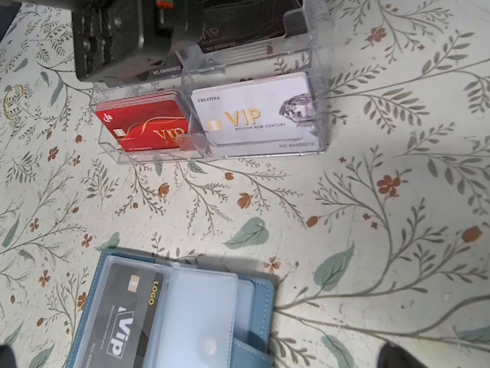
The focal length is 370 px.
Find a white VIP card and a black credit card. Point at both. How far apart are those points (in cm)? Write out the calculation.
White VIP card: pixel (255, 109), depth ≈ 26.1 cm
Black credit card: pixel (120, 336), depth ≈ 26.7 cm
Difference in the image plane ≈ 18.1 cm
Depth difference = 26.7 − 26.1 = 0.6 cm
Straight-line distance = √(difference in the image plane² + depth difference²) = √(18.1² + 0.6²) = 18.1 cm
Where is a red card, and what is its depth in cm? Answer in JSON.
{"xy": [148, 122], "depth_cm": 30.7}
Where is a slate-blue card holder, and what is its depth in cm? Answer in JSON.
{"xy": [253, 336], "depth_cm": 22.6}
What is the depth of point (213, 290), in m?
0.24
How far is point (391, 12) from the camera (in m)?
0.28
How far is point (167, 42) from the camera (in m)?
0.13
